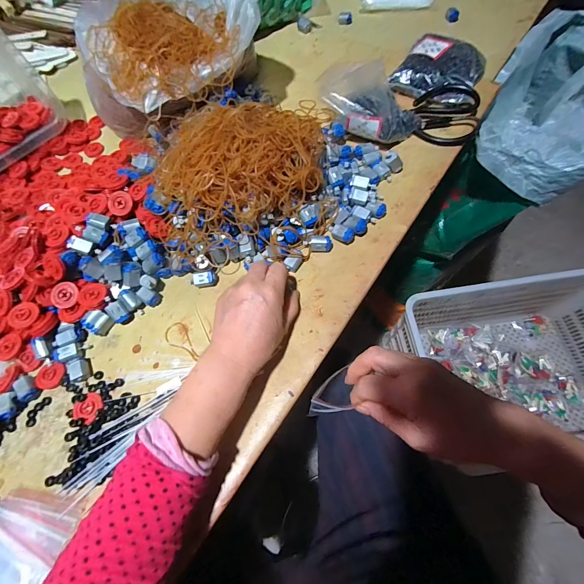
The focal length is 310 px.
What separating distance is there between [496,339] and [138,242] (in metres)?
1.093

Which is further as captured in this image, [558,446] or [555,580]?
[555,580]

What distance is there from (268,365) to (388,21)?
743mm

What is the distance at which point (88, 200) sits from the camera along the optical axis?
1.361 feet

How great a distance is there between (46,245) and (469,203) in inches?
26.43

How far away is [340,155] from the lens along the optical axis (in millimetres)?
432

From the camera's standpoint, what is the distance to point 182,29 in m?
0.442

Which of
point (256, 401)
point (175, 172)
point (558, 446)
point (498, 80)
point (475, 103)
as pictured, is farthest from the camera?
point (498, 80)

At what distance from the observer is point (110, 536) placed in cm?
22.0

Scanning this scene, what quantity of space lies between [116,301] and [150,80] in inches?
12.41

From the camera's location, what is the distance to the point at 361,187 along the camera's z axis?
0.413m

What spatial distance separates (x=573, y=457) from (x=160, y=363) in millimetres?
400

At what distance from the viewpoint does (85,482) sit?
31.8 cm

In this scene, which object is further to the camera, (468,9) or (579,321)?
(579,321)

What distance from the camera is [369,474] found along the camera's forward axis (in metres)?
0.460

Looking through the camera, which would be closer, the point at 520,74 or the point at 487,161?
the point at 487,161

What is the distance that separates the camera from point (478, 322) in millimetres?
1034

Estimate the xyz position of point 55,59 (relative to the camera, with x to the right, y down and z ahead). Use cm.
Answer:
(-48.0, -47.3, 62.8)

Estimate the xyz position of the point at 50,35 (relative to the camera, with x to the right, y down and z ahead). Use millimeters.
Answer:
(-499, -531, 639)

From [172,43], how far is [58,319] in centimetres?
40.2

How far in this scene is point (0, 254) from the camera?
1.323 feet

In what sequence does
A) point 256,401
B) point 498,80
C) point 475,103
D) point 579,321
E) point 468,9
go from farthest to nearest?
point 579,321, point 468,9, point 498,80, point 475,103, point 256,401

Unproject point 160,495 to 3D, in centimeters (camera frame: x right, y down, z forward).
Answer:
(-10.1, 15.6, 23.7)
